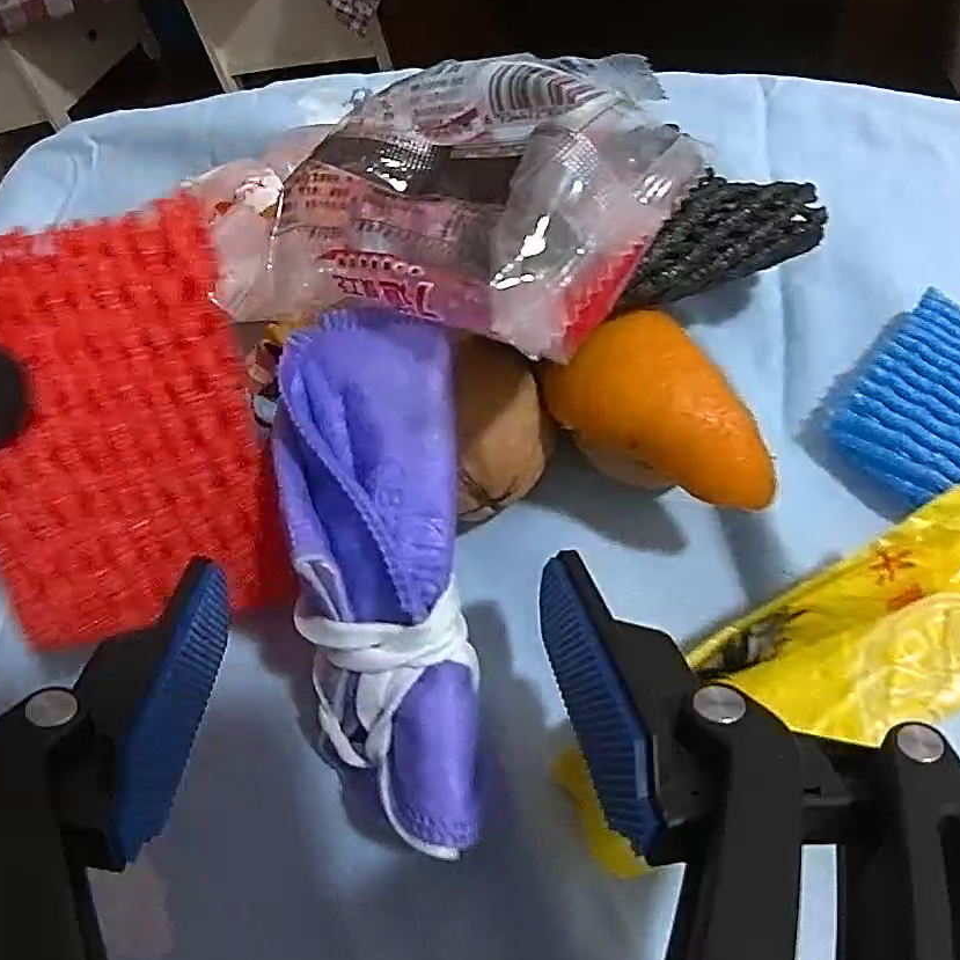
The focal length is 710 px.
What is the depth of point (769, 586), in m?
0.13
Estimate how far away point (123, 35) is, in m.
1.65
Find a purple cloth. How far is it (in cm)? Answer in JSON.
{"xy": [365, 444], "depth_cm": 12.5}
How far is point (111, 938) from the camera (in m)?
0.11
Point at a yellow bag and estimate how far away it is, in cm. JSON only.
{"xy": [911, 627], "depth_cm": 9.0}
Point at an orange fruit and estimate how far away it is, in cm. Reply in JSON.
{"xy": [640, 396], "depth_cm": 12.8}
